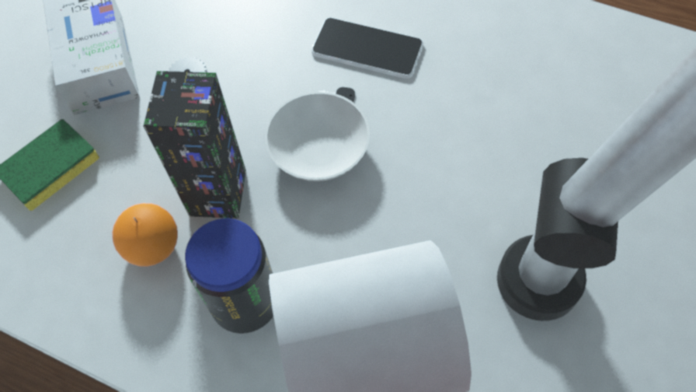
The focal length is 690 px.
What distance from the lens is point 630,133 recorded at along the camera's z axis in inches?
21.26

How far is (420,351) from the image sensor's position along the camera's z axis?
0.355 meters

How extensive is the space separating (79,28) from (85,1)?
5.0 cm

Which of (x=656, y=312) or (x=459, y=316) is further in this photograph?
(x=656, y=312)

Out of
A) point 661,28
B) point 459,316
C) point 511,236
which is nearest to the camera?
point 459,316

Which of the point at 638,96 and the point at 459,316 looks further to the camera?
the point at 638,96

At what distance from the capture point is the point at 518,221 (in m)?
0.883

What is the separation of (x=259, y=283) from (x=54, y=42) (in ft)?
1.637

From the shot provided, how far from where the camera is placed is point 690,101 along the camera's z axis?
0.475 meters

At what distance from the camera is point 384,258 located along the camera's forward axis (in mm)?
383

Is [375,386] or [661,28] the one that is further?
[661,28]

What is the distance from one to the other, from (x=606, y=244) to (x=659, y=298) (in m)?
0.250

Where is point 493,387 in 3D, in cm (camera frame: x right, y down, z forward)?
(16.6, 21.9, 78.4)

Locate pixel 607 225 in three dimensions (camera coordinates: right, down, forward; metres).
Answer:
(0.242, 0.028, 0.638)

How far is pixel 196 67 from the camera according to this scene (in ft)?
3.298

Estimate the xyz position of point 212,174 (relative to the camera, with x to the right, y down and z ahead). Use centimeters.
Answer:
(-15.7, -2.5, 79.7)

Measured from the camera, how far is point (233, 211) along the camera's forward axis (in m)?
0.879

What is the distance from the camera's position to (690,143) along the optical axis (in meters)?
0.501

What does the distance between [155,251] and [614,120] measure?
0.637 meters

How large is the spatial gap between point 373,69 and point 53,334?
0.554m

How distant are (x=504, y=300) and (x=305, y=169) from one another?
1.017 ft

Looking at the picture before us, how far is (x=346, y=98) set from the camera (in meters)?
0.936

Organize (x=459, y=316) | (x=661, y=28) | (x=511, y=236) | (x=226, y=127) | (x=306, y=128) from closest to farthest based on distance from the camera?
1. (x=459, y=316)
2. (x=226, y=127)
3. (x=511, y=236)
4. (x=306, y=128)
5. (x=661, y=28)
